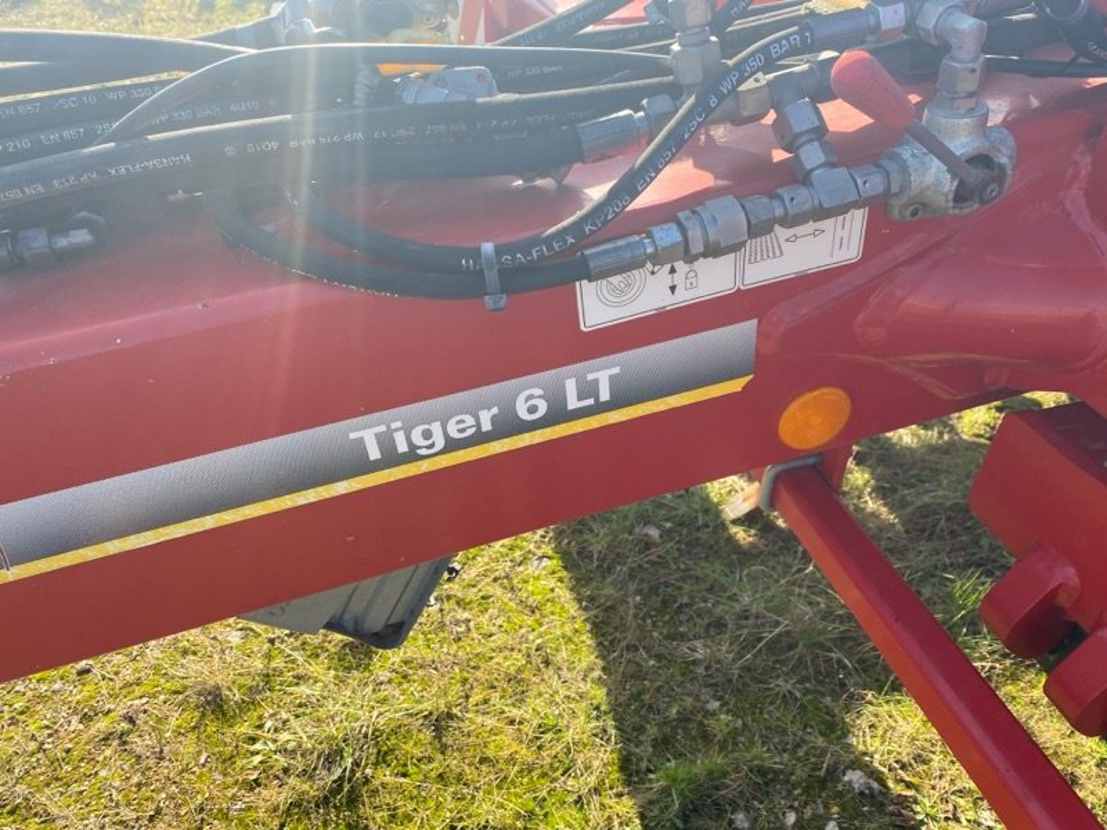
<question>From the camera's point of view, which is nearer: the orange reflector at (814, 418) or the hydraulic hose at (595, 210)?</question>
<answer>the hydraulic hose</answer>
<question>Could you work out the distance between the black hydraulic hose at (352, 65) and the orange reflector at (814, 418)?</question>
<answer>40.6 centimetres</answer>
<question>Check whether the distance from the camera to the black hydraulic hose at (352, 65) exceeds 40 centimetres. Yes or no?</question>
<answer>yes</answer>
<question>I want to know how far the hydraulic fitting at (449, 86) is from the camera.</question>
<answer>90.0 centimetres</answer>
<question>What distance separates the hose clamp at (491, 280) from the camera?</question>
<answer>81.7 centimetres</answer>
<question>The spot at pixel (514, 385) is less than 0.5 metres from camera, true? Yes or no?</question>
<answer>no</answer>
